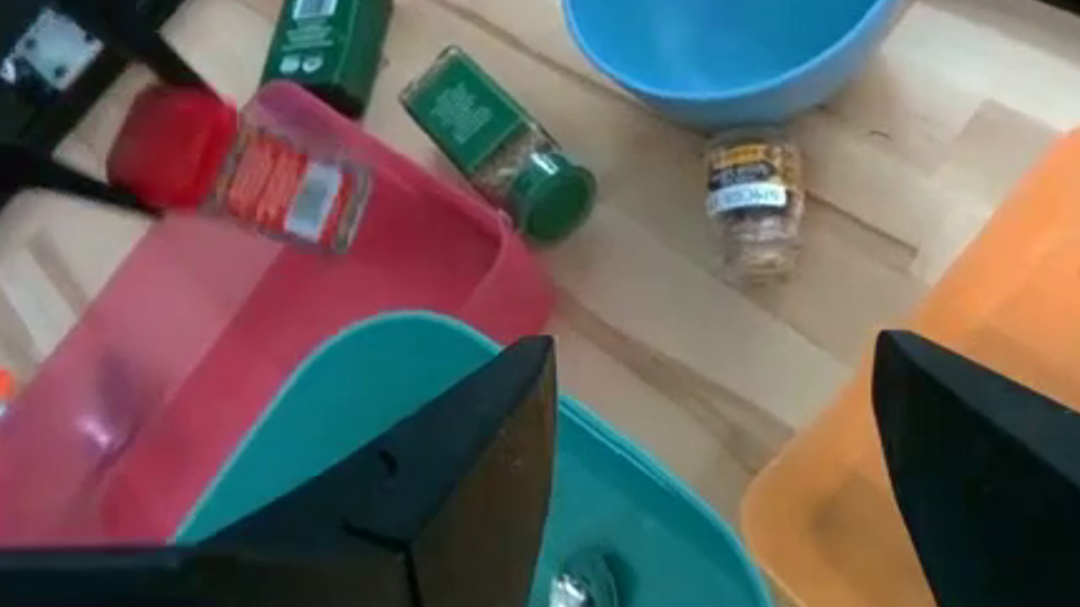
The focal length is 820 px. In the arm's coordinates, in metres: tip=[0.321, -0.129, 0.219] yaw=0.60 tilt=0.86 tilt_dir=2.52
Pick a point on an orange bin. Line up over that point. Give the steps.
Orange bin: pixel (1063, 321)
Spot straight below the gripper: (918, 532)
Offset right in the image: about 0.063 m
Offset up in the image: about 0.074 m
Image right, in the arm's axes = (cos(yaw), sin(yaw)) = (cos(0.60), sin(0.60)) = (0.825, 0.565)
Image up, in the arm's axes = (-sin(yaw), cos(yaw)) = (-0.565, 0.825)
Move = offset right * image right + offset up * image up = 0.063 * (0.825, 0.565) + 0.074 * (-0.565, 0.825) = (0.010, 0.097) m
Target = tip + move = (0.321, -0.129) + (0.010, 0.097) = (0.331, -0.032) m
Length of the move = sqrt(0.010^2 + 0.097^2) = 0.098 m
Lined up before the move (within 0.02 m)? 0.098 >= 0.02, so no
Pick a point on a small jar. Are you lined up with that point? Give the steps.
Small jar: pixel (753, 195)
Spot straight below the gripper: (918, 532)
Offset right in the image: about -0.043 m
Offset up in the image: about 0.126 m
Image right, in the arm's axes = (cos(yaw), sin(yaw)) = (cos(0.60), sin(0.60)) = (0.825, 0.565)
Image up, in the arm's axes = (-sin(yaw), cos(yaw)) = (-0.565, 0.825)
Move = offset right * image right + offset up * image up = -0.043 * (0.825, 0.565) + 0.126 * (-0.565, 0.825) = (-0.107, 0.080) m
Target = tip + move = (0.321, -0.129) + (-0.107, 0.080) = (0.214, -0.049) m
Length of the move = sqrt((-0.107)^2 + 0.080^2) = 0.134 m
Lined up (within 0.02 m)? 0.134 >= 0.02, so no
